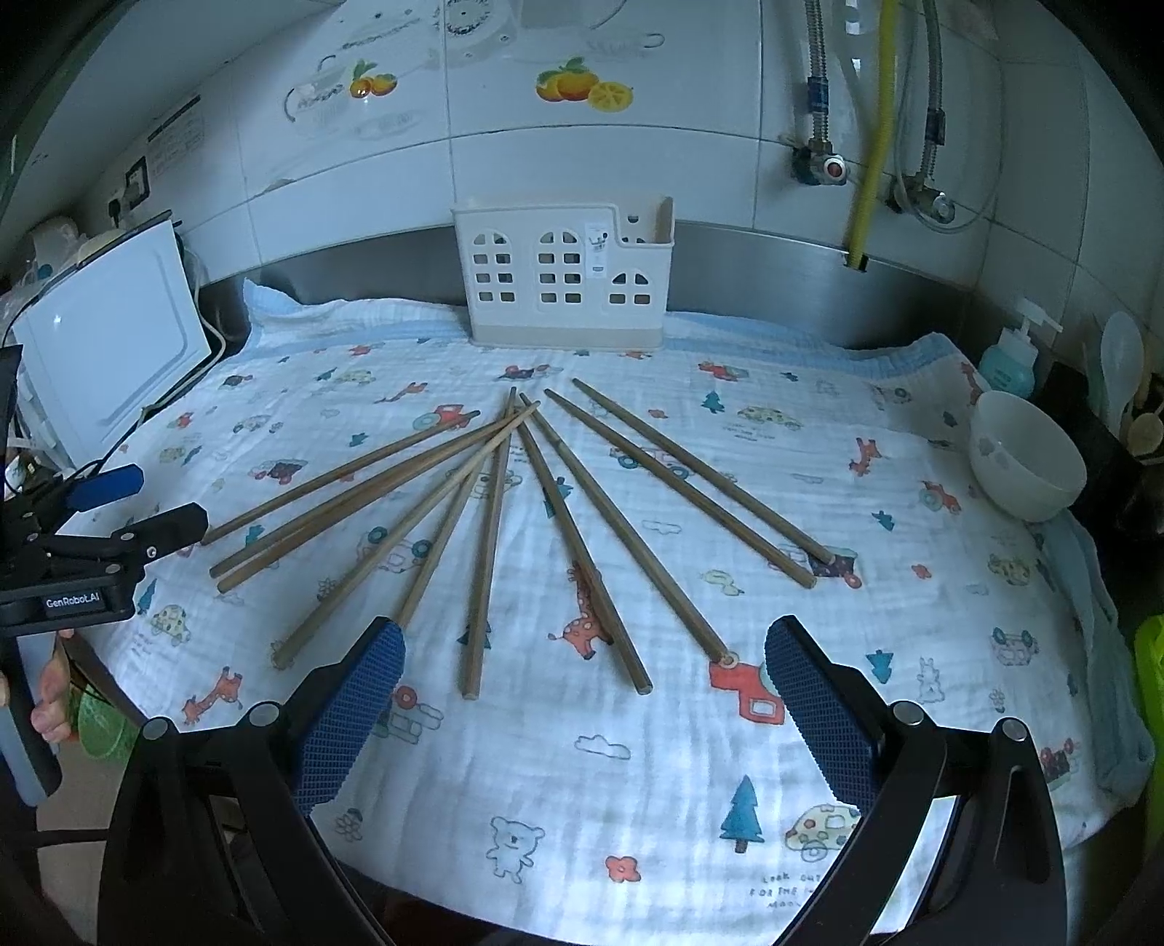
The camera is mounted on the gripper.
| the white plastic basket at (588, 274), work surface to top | 5.2in |
